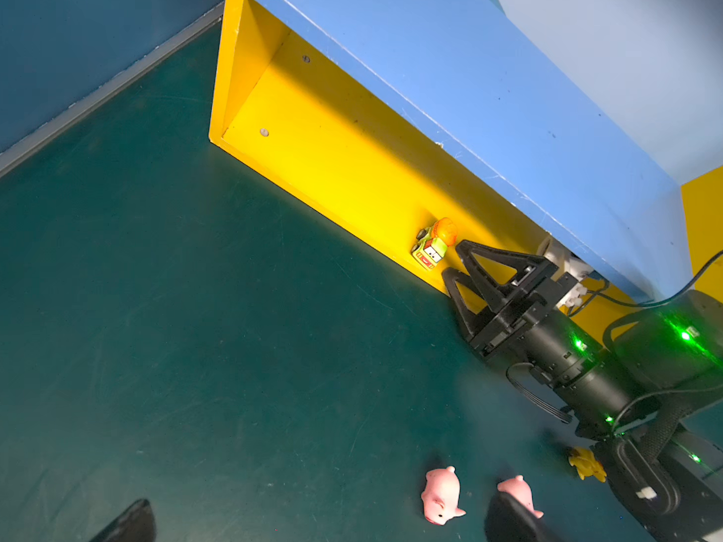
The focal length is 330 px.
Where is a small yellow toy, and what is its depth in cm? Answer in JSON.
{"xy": [438, 237], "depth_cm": 35.4}
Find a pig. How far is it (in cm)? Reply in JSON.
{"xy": [441, 491], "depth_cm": 30.4}
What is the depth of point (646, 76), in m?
0.394
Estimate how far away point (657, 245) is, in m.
0.335
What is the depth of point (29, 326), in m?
0.233
